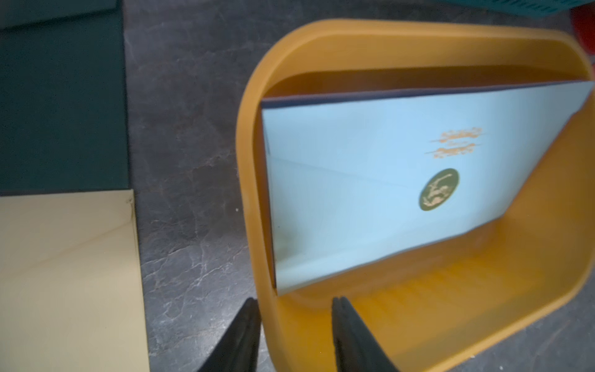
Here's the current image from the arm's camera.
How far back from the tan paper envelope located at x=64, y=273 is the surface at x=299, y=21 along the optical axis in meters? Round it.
0.03 m
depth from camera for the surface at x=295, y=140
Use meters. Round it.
0.09 m
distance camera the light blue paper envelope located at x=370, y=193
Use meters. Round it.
0.12 m
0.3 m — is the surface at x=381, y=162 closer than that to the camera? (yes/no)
yes
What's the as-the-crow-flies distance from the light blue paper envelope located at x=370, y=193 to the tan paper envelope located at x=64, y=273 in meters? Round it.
0.17 m
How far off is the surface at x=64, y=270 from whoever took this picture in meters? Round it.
0.11 m
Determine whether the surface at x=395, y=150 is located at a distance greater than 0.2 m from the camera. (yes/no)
no
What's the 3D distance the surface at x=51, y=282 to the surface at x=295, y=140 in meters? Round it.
0.15 m
